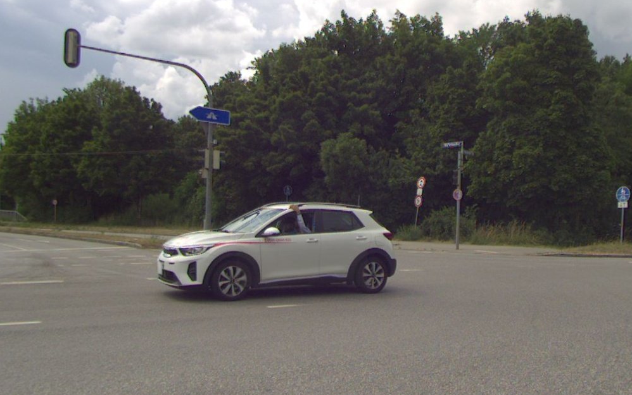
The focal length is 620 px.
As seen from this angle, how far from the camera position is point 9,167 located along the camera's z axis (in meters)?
71.2

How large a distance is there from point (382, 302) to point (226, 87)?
49902 millimetres

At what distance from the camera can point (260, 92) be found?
144ft

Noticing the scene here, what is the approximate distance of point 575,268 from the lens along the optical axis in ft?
48.4

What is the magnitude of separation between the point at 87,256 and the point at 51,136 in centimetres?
5269

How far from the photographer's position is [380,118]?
4373cm

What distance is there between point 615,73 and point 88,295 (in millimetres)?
43730

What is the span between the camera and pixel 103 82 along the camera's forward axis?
7050cm

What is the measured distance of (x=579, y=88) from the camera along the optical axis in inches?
1219

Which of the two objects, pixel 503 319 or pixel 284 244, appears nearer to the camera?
pixel 503 319

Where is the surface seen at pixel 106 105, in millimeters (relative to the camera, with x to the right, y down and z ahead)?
(-19076, -8032, 57025)

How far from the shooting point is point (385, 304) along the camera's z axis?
892 centimetres

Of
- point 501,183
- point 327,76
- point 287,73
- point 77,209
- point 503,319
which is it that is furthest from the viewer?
point 77,209

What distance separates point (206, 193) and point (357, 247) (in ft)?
144

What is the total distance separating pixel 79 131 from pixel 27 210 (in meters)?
17.8

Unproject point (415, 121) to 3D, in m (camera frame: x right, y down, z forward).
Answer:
(6.67, -4.91, 41.60)

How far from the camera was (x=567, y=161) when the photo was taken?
30.1 metres

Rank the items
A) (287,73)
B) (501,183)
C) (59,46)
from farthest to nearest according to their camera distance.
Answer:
1. (287,73)
2. (501,183)
3. (59,46)

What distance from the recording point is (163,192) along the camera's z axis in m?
67.1

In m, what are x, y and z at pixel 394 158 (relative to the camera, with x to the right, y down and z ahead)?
(4.68, -2.24, 37.16)

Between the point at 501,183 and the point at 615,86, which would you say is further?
the point at 615,86

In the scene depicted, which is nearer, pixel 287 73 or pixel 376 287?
pixel 376 287

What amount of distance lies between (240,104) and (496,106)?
17739 mm
